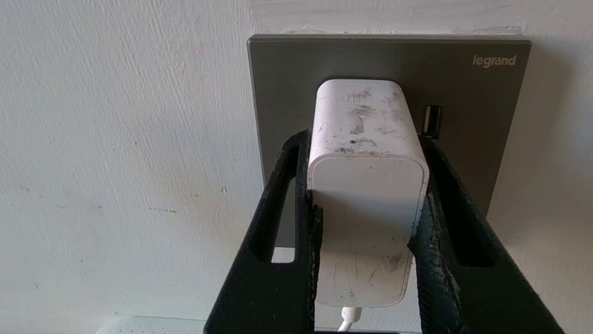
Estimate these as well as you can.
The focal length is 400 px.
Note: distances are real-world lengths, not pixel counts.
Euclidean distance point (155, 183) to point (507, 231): 15.2 centimetres
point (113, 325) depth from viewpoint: 22.1 centimetres
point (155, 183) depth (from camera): 17.5 centimetres
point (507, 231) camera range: 16.0 centimetres
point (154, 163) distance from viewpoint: 16.9 centimetres
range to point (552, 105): 13.1 centimetres
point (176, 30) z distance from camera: 13.9 centimetres
